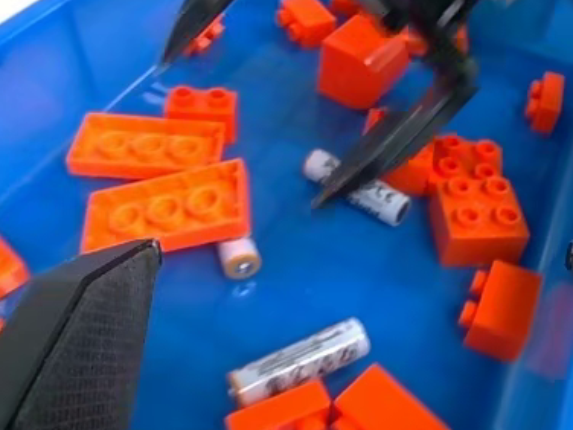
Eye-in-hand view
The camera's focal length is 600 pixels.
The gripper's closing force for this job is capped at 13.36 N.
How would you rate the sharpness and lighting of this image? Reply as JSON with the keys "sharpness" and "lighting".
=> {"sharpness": "somewhat blurry", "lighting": "bright"}
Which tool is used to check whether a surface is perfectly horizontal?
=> A spirit level
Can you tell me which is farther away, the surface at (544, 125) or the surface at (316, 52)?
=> surface at (316, 52)
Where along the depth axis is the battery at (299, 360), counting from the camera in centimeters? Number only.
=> 18.4
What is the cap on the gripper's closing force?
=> 13.36 N
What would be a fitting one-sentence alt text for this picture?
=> A dark gripper reaches into a blue bin holding orange toy bricks and a few batteries.
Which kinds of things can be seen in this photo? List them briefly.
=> Toy bricks, batteries, a blue bin, dark gripper parts
